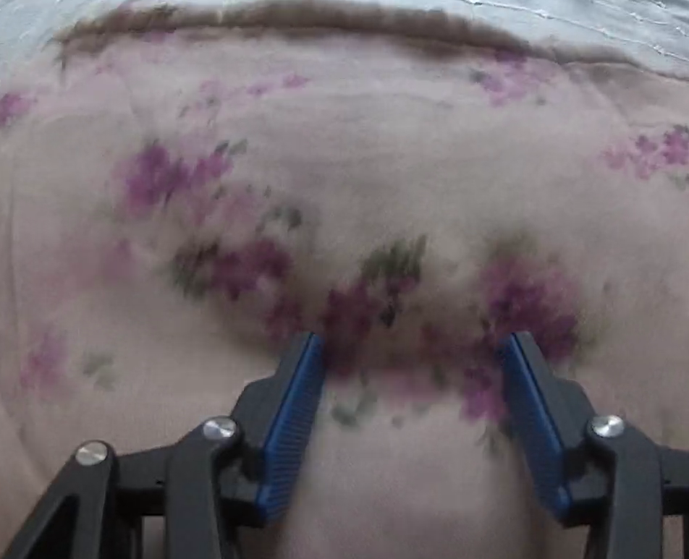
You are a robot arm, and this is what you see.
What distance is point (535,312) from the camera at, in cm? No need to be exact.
12
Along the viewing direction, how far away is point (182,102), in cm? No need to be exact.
16
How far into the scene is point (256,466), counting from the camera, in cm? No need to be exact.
8
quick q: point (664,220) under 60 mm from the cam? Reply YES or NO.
NO.
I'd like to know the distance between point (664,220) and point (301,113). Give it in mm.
152
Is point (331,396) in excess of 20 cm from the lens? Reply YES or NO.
NO.
